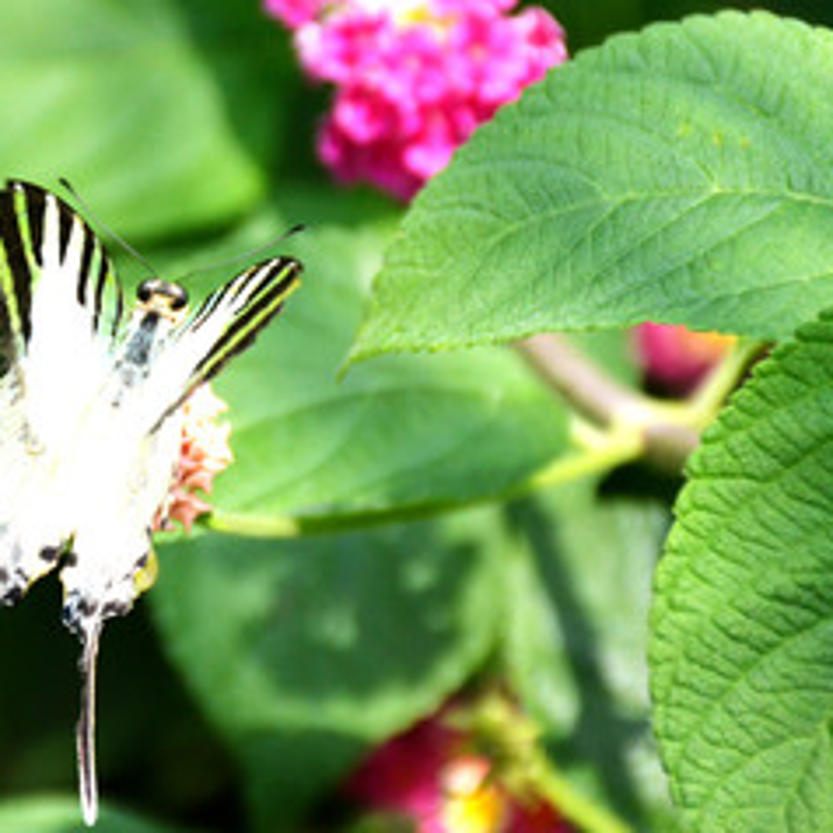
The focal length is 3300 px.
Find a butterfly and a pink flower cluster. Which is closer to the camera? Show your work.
Butterfly: at (75, 432), depth ≈ 32.1 cm
Pink flower cluster: at (418, 43), depth ≈ 35.6 cm
Depths: 32.1 < 35.6
Closer: butterfly
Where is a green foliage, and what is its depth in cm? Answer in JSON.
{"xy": [677, 190], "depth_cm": 31.2}
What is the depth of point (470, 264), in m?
0.306
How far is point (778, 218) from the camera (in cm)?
31.1
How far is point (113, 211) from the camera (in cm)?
45.1
